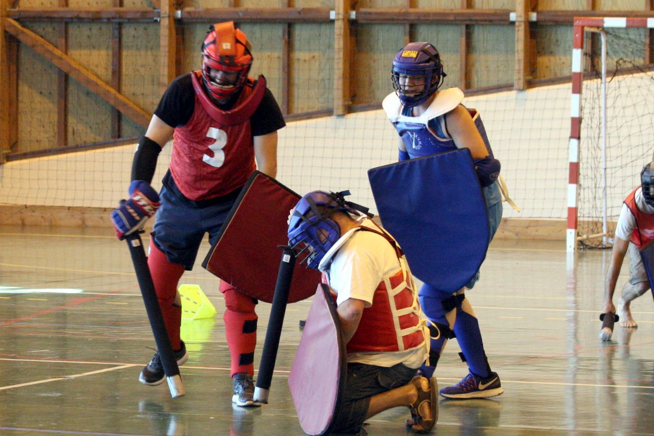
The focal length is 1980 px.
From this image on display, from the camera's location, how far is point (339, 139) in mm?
29521

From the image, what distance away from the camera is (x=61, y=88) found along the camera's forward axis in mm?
31519

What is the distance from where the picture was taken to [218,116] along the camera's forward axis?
8.87 m

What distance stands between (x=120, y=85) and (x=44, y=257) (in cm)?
935

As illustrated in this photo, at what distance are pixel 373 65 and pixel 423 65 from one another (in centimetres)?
2077

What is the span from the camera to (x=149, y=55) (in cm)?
3116

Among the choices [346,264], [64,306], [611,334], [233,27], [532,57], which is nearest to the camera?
[346,264]

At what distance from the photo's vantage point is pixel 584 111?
90.2 ft

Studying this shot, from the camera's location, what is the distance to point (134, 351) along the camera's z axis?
37.3 ft

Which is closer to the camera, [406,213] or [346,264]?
[346,264]

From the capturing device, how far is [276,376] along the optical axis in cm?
992

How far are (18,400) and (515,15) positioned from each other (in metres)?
19.8

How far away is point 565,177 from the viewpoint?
27.6m

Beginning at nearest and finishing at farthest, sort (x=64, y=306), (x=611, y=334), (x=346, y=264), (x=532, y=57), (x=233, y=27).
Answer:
(x=346, y=264), (x=233, y=27), (x=611, y=334), (x=64, y=306), (x=532, y=57)

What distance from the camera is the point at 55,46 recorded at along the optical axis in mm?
31758

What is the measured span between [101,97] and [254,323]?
2248cm

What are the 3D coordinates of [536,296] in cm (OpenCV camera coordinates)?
(175, 66, 1654)

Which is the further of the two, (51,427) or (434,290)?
(434,290)

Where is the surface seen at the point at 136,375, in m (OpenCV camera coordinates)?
(-0.96, 0.79, 9.95)

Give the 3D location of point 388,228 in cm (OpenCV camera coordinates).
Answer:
(28, 5, 902)

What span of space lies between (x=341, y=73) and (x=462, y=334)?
20052 millimetres

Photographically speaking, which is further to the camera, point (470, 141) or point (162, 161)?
point (162, 161)

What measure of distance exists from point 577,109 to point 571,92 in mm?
2144
